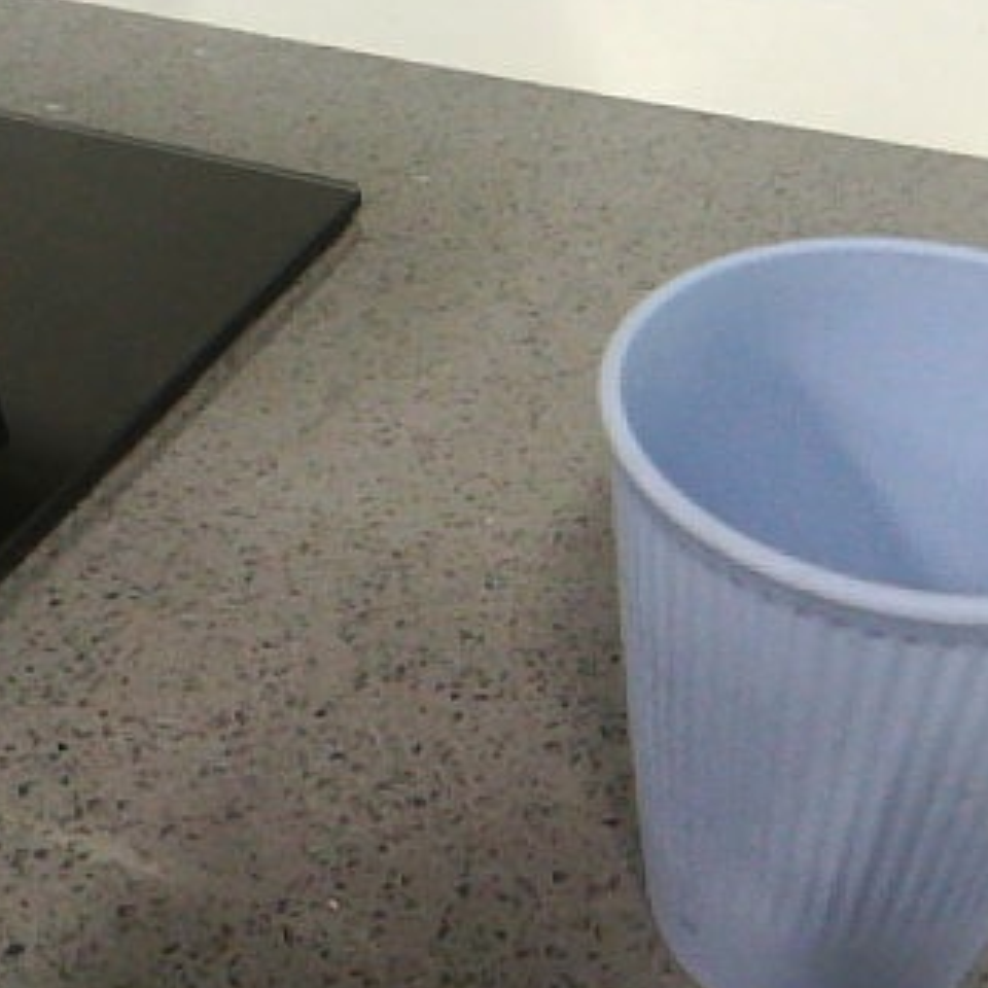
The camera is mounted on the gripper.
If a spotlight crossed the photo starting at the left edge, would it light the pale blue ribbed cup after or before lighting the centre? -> after
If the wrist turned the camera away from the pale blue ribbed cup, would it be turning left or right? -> left
